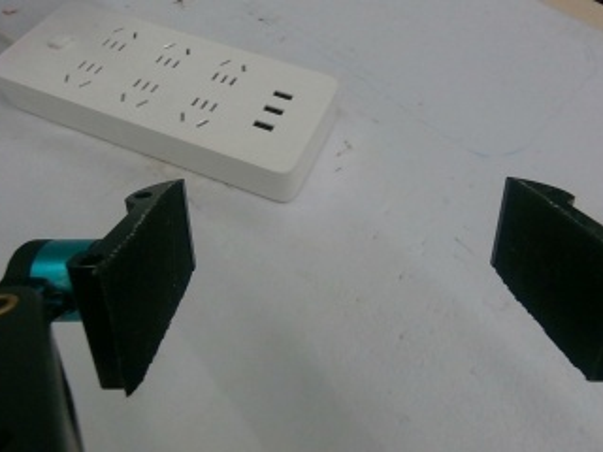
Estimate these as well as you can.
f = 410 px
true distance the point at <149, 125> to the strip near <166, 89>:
0.03 metres.
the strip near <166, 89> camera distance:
0.26 metres.
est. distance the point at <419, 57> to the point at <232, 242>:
0.21 metres.
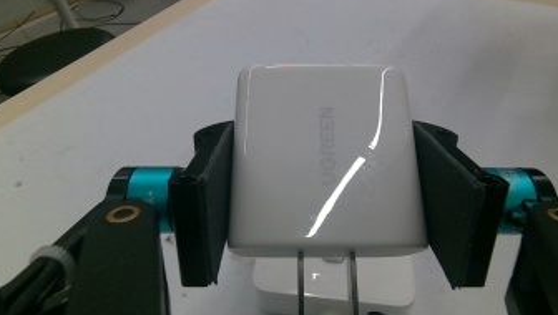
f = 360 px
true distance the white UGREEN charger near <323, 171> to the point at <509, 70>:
0.36 metres.
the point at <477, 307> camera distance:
0.20 metres.
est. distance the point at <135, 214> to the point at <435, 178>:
0.07 metres.
